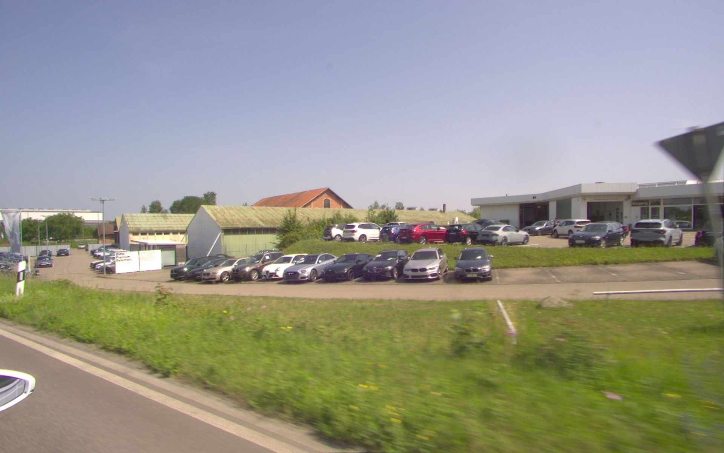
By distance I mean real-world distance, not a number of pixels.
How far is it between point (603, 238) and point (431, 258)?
35.7ft

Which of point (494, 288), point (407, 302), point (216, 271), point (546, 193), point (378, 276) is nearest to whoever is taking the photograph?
point (407, 302)

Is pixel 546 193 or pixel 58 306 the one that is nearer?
pixel 58 306

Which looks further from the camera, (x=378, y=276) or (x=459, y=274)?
(x=378, y=276)

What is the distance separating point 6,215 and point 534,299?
41567 mm

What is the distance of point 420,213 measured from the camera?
248 feet

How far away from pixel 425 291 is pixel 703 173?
41.9 feet

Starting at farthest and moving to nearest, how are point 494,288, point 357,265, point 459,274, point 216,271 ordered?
point 216,271 → point 357,265 → point 459,274 → point 494,288

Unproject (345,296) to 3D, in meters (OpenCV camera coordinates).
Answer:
(-0.70, 2.54, 15.45)

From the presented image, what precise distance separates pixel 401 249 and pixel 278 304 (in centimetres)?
1385

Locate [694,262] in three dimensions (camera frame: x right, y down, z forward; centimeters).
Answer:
(1660, 143, 1852)

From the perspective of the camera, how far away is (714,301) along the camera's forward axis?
1033 centimetres

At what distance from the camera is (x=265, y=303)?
1412 centimetres

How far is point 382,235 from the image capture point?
29309 mm

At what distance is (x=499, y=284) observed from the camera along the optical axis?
16679 millimetres

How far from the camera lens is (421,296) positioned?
47.8 feet

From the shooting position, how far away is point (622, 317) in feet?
29.7

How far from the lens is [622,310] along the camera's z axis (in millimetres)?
9834

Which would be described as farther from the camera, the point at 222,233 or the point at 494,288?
the point at 222,233

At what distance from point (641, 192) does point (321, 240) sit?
118 ft

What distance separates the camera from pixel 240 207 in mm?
54474

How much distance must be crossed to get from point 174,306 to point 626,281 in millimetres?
16594

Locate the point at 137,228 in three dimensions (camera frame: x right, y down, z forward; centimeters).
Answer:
(-4423, -82, 7281)
